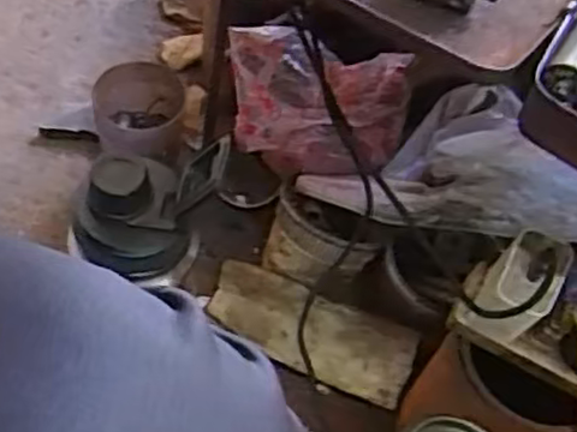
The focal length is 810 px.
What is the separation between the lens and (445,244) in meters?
0.635

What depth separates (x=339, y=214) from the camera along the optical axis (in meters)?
0.645

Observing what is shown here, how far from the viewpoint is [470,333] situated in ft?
1.656

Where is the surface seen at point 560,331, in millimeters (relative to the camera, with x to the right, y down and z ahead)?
(153, 66, 481)

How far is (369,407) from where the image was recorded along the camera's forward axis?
2.091ft

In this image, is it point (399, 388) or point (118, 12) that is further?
point (118, 12)

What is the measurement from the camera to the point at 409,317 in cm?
62.0

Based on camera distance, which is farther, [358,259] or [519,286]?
[358,259]

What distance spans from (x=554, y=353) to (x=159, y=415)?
0.390 m

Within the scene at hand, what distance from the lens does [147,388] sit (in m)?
0.151

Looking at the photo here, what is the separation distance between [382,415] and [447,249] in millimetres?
137

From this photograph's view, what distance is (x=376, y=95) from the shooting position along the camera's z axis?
657 millimetres

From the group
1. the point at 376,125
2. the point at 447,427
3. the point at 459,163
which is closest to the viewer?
the point at 447,427

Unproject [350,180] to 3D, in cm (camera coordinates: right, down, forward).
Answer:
(4.8, -2.8, 65.1)

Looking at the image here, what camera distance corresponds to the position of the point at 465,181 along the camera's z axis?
633mm

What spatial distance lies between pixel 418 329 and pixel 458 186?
11.3 centimetres

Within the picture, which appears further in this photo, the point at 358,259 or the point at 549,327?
the point at 358,259

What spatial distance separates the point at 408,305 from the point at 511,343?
5.13 inches

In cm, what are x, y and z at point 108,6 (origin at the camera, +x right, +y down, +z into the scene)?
(-19.5, -22.9, 86.2)

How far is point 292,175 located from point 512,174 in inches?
6.82

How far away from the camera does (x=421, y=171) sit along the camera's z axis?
678mm

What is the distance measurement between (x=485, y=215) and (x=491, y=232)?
0.014m

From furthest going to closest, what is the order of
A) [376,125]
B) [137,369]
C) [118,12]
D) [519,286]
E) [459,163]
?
[118,12]
[376,125]
[459,163]
[519,286]
[137,369]
